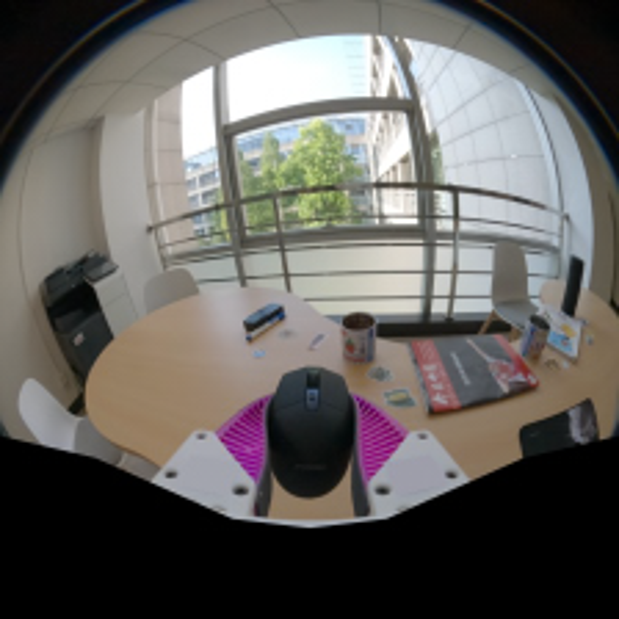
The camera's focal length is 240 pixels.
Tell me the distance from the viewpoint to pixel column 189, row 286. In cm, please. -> around 131.2 centimeters
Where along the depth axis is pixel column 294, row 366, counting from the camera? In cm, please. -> around 50.9 centimeters
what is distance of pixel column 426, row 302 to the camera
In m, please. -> around 1.760 meters
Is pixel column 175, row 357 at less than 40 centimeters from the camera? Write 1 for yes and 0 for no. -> 0
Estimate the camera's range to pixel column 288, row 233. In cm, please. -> around 178.6 centimeters
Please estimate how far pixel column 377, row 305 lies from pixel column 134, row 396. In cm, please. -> around 175.6 centimeters
